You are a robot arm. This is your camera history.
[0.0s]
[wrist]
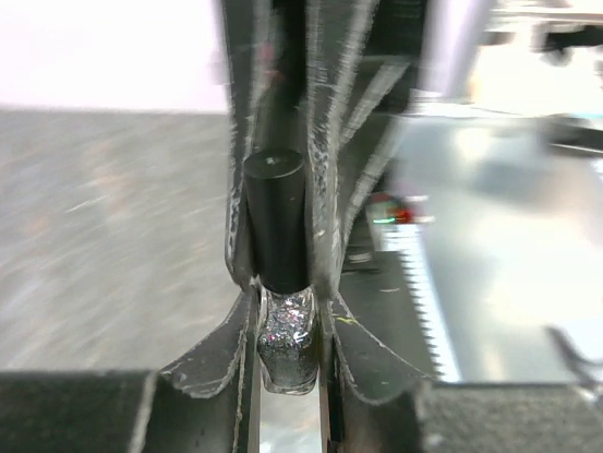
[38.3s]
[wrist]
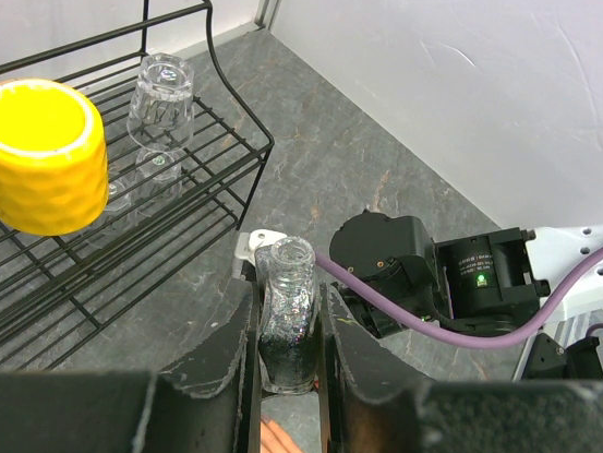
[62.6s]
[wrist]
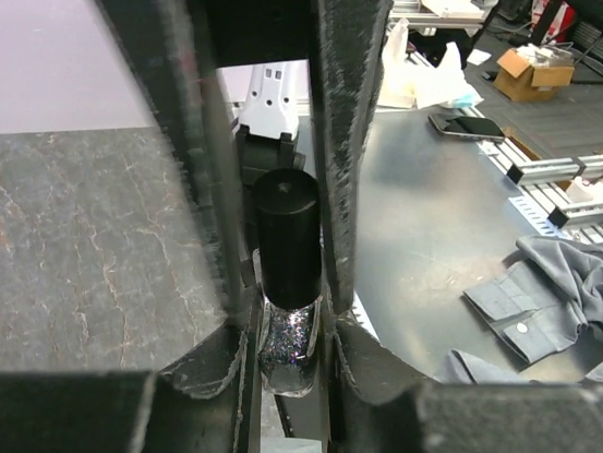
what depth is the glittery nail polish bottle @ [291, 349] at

~11.0 centimeters.

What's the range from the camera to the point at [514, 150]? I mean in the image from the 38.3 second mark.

~73.6 centimeters.

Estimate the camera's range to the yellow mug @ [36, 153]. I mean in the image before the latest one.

~27.5 centimeters.

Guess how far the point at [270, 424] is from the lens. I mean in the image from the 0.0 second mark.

~40.5 centimeters.

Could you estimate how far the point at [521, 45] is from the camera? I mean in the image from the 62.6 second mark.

~353.9 centimeters.

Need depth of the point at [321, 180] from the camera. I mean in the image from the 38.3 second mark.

~67.2 centimeters.

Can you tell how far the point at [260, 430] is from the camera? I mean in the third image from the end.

~9.1 centimeters.

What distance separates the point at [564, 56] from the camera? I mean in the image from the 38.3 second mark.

~62.7 centimeters.

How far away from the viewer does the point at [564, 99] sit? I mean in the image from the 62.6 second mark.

~298.4 centimeters.

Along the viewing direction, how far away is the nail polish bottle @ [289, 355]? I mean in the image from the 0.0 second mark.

~11.0 centimeters.

